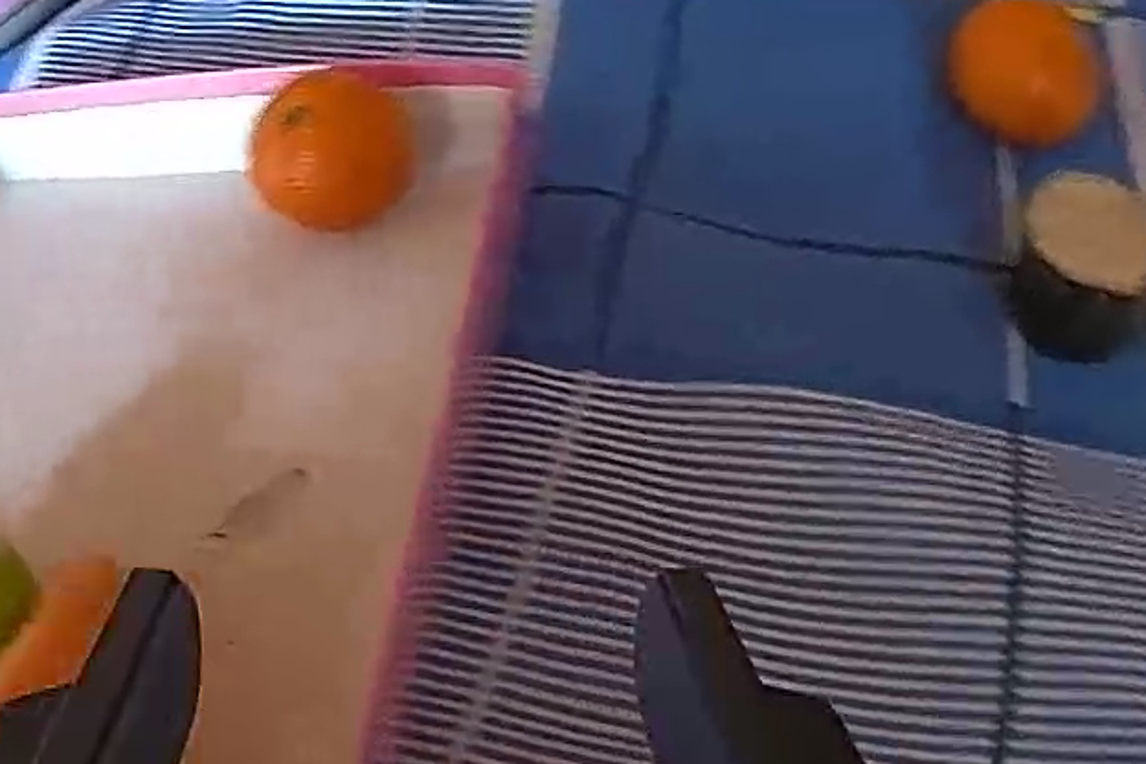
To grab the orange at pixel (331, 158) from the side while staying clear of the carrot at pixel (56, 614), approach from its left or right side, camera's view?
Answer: right
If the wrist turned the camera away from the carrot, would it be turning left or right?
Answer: right
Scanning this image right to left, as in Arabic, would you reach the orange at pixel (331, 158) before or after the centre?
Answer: after
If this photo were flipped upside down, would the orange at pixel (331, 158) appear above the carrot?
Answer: no
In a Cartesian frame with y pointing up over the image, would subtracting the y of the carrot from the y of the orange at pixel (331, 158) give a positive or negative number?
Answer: positive
